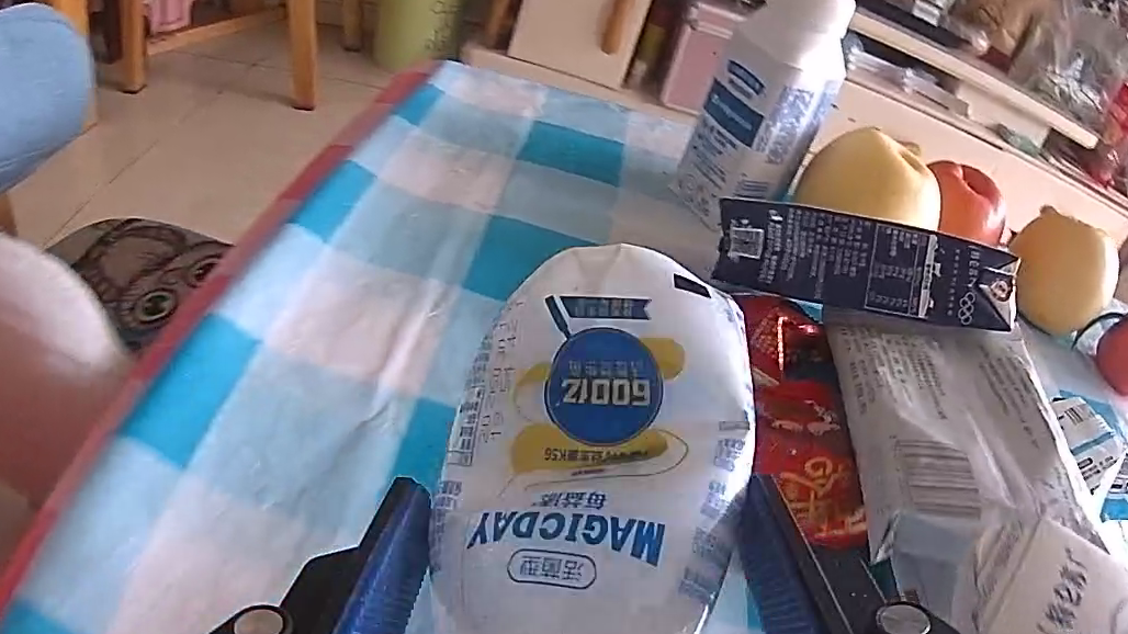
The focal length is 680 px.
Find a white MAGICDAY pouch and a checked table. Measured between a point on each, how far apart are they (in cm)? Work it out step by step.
White MAGICDAY pouch: at (598, 464), depth ≈ 11.0 cm
Checked table: at (322, 387), depth ≈ 20.1 cm
Gap across the image ≈ 8.6 cm
Depth gap = 20.1 - 11.0 = 9.1 cm
Distance = √(gap across the image² + depth gap²) = √(8.6² + 9.1²) = 12.5 cm
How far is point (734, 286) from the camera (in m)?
0.262
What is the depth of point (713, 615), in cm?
17.9
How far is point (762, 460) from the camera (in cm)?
20.4
